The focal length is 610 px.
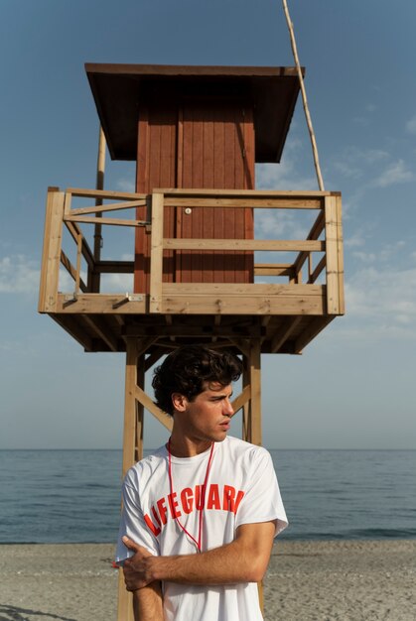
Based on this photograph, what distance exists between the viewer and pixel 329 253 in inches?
302

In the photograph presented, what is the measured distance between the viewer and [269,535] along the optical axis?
8.41 feet

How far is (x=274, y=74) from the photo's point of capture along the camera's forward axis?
9.56 meters

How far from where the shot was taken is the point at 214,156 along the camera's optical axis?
378 inches

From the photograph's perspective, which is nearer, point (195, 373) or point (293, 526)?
point (195, 373)

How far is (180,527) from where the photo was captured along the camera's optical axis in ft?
8.41

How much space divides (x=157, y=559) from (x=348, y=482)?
7370 centimetres

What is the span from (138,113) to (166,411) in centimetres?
820

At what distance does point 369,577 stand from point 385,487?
52.2 meters

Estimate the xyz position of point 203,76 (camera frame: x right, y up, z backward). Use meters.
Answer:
(-0.08, 3.63, -9.52)

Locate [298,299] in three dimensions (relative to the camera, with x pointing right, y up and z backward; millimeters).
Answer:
(1134, 143, -7699)

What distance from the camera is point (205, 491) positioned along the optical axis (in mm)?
2564

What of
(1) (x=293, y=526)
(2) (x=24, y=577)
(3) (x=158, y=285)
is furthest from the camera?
(1) (x=293, y=526)

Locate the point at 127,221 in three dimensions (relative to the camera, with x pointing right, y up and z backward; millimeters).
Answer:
(-1046, 1156, -7980)

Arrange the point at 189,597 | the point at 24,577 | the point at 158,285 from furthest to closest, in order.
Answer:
the point at 24,577 → the point at 158,285 → the point at 189,597

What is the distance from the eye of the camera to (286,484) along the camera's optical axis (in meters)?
68.4

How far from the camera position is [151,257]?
768 centimetres

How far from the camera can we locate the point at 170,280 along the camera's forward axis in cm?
912

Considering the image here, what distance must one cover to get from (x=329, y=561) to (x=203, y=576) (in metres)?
19.7

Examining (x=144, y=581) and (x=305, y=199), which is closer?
(x=144, y=581)

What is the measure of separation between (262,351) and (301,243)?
11.4ft

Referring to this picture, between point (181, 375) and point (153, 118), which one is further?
point (153, 118)

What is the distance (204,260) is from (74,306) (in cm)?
228
